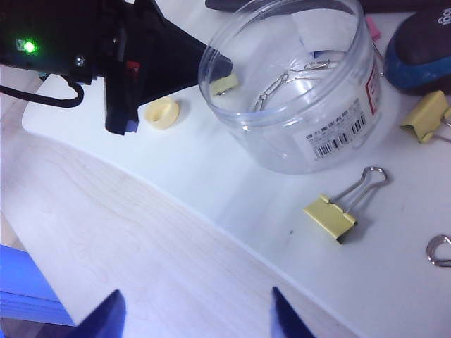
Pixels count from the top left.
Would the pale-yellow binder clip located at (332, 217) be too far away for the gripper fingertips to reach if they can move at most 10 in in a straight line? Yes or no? no
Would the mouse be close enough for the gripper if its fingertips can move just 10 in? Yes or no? yes
